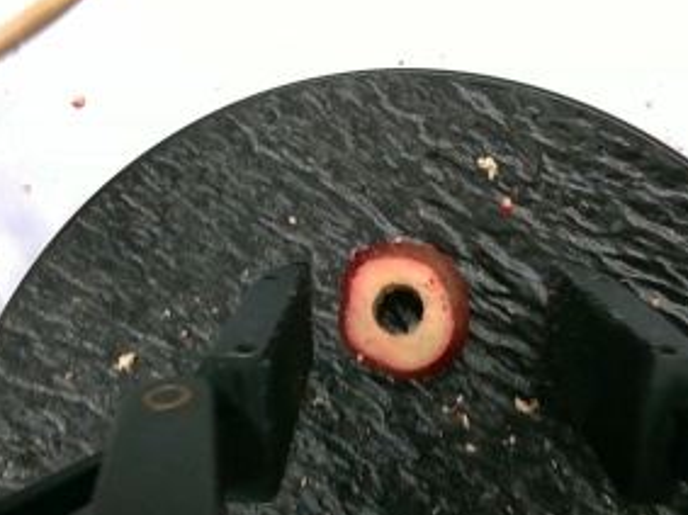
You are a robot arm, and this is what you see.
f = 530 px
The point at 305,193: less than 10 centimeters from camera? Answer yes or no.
no
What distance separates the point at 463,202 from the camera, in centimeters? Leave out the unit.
12.6
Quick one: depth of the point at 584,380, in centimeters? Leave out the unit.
8.4
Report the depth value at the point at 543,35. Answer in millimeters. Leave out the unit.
146
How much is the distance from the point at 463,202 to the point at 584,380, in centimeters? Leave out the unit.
5.5
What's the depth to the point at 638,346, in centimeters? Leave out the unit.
6.9
